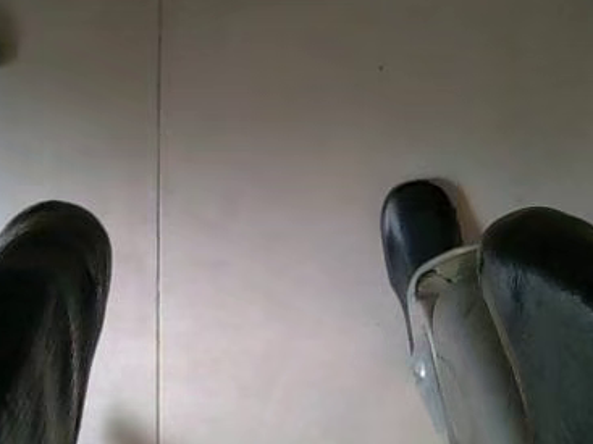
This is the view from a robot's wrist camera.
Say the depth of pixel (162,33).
It's 62.8 cm away.
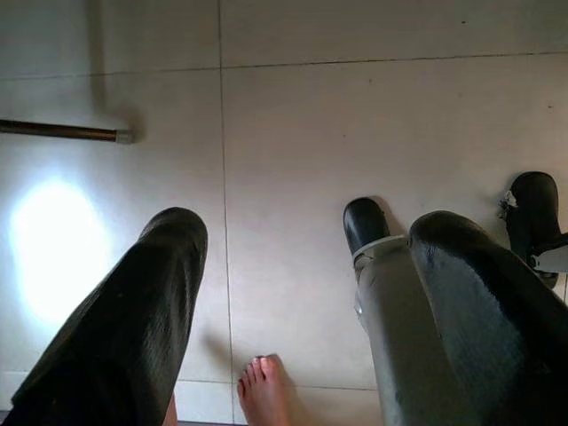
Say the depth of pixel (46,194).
It's 70.6 cm away.
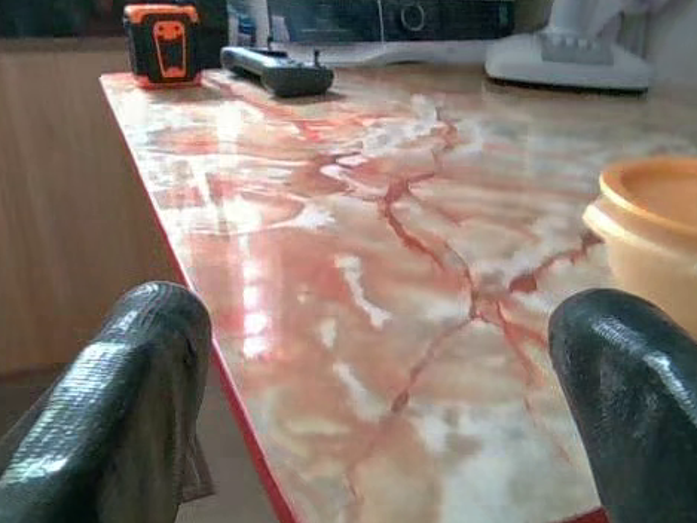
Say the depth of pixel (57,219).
It's 112.7 cm away.
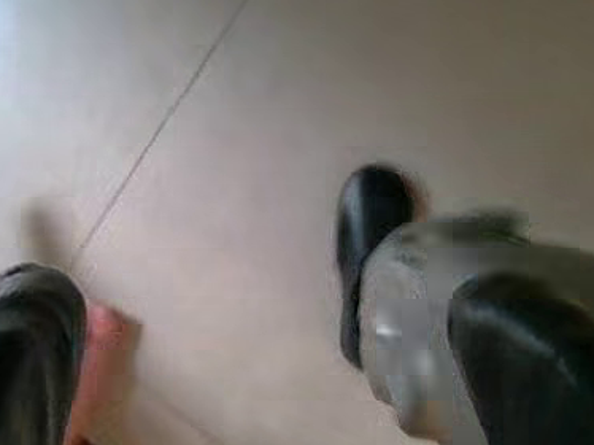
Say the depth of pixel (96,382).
It's 65.9 cm away.
